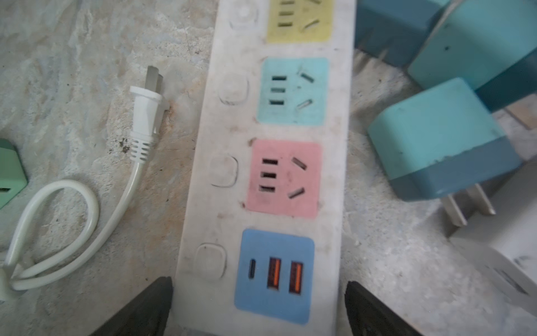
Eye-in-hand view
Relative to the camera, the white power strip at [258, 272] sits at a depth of 3 inches.
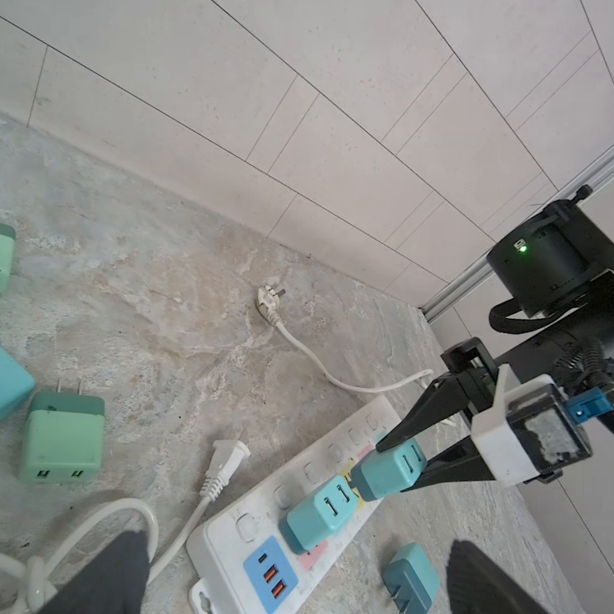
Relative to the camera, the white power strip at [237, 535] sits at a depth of 10 inches.
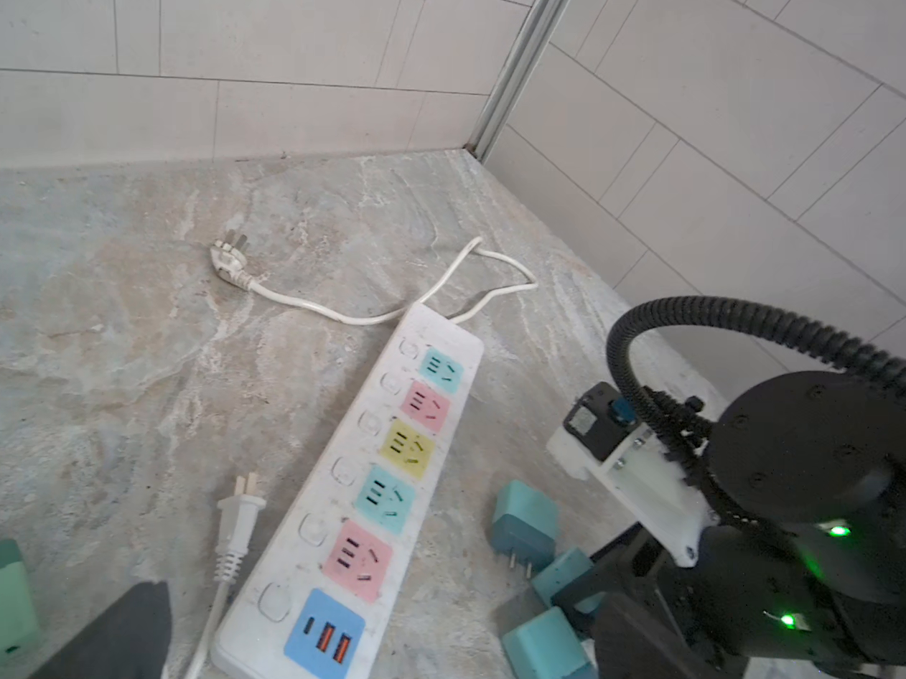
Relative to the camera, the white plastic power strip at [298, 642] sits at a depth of 10 inches.
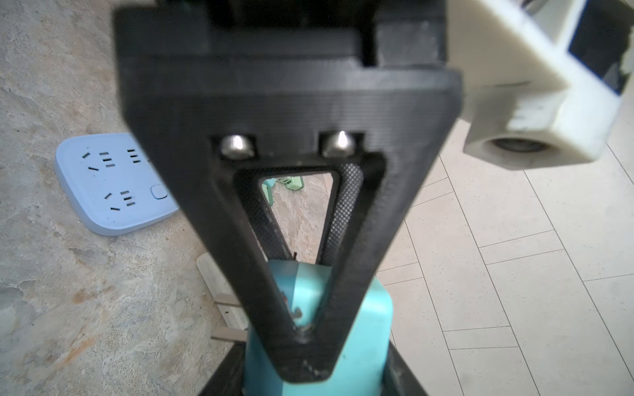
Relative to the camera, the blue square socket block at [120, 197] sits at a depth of 9 inches.
